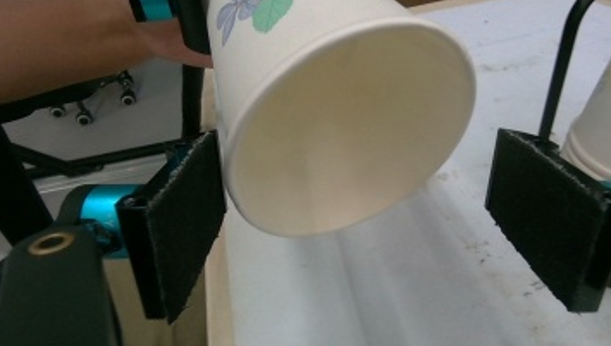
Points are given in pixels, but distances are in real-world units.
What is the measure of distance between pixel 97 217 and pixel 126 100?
2040 mm

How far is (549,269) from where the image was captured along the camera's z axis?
79 mm

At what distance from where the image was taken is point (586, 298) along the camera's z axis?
7.3 cm

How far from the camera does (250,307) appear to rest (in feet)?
0.690

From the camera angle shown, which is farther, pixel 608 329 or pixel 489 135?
pixel 489 135

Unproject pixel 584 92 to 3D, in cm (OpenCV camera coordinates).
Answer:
(24.9, -7.2, 31.8)

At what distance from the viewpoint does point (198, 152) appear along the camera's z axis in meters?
0.092

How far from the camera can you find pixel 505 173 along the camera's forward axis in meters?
0.098

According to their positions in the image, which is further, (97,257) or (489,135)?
(489,135)

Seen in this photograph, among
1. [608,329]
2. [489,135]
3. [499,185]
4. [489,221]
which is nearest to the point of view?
[499,185]

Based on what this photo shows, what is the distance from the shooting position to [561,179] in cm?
7.5

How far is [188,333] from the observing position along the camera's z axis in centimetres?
32.9

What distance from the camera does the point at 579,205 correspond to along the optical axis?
0.230 ft

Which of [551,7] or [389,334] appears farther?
[551,7]

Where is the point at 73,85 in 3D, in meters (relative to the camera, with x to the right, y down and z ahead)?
(-0.230, -0.087, 0.383)

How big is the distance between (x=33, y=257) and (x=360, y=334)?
15.9 centimetres

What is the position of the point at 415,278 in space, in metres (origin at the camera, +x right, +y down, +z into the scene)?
(0.062, 0.059, 0.207)

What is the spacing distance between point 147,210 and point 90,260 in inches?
0.48

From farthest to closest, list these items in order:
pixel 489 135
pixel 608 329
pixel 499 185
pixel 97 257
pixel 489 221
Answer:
pixel 489 135 → pixel 489 221 → pixel 608 329 → pixel 499 185 → pixel 97 257

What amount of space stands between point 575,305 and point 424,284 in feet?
0.440

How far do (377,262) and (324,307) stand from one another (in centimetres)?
4.1

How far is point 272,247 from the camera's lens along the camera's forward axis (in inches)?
9.45

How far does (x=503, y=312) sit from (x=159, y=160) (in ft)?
4.735
